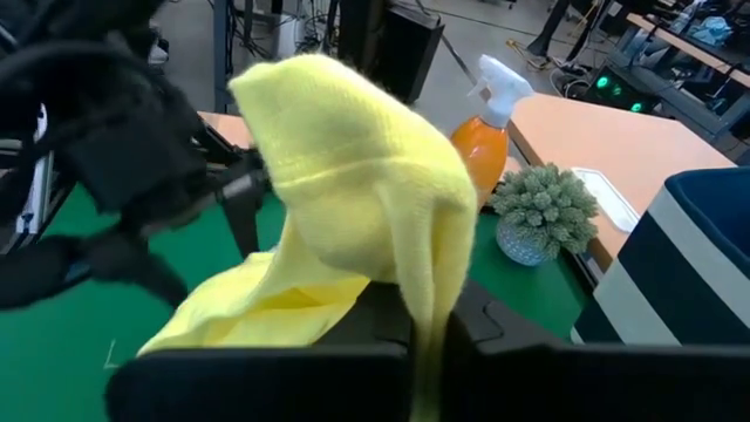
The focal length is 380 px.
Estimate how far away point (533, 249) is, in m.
0.531
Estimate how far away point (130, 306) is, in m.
0.390
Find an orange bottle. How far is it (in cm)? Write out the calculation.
Location: (481, 140)
Edges: (462, 123), (508, 140)
Apparent span = √((508 − 462)² + (140 − 123)²) = 49 px
Real span ≈ 6.1 cm
Distance from the camera = focal length × real span ÷ apparent span = 380 × 6.1 ÷ 49 = 47.3 cm
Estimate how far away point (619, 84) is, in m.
3.074
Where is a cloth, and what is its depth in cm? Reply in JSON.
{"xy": [370, 181], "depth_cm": 8.2}
